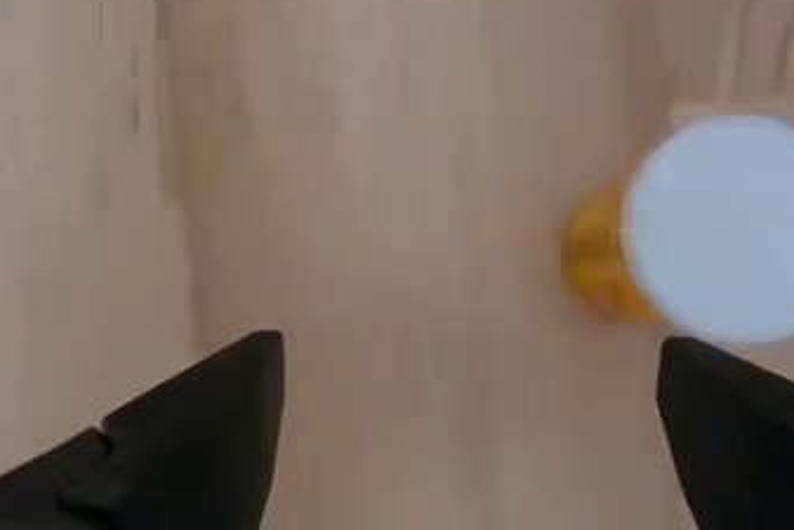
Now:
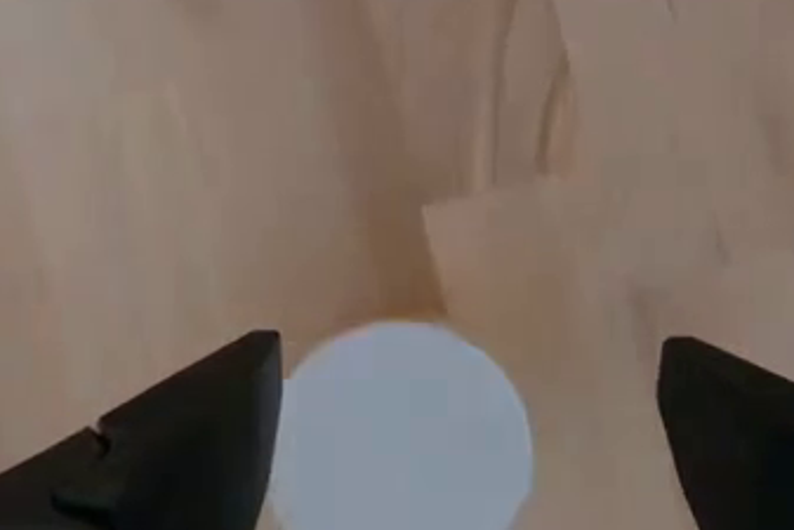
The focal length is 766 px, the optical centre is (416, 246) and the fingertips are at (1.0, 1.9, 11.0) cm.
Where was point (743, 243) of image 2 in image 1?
out of view
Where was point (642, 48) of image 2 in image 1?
out of view
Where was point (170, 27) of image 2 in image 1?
out of view
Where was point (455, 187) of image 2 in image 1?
[701, 91]
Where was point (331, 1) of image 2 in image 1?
out of view
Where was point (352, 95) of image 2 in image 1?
[622, 0]
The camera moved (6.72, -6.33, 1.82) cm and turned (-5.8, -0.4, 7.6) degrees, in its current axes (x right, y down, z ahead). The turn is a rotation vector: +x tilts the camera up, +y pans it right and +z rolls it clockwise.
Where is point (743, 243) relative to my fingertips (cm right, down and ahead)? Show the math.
Match in image 1: out of view, so can't triangulate
Depth ≈ 20.2 cm
Right of the camera = (x - centre x) · depth / focal length = (743 - 416) · 20.2 / 766 = 8.6 cm
Down from the camera = (y - centre y) · depth / focal length = (243 - 246) · 20.2 / 766 = -0.1 cm
From the fingertips = (right, down, depth) - fingertips = (8.6, -0.1, 20.2) - (1.0, 1.9, 11.0) = (7.6, -2.0, 9.2) cm
Between the fingers? no
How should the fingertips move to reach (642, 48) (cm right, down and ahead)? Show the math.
Match in image 1: out of view, so can't triangulate
Depth ≈ 20.1 cm
Right of the camera = (x - centre x) · depth / focal length = (642 - 416) · 20.1 / 766 = 5.9 cm
Down from the camera = (y - centre y) · depth / focal length = (48 - 246) · 20.1 / 766 = -5.2 cm
From the fingertips = (right, down, depth) - fingertips = (5.9, -5.2, 20.1) - (1.0, 1.9, 11.0) = (4.9, -7.1, 9.1) cm
Between the fingers? no
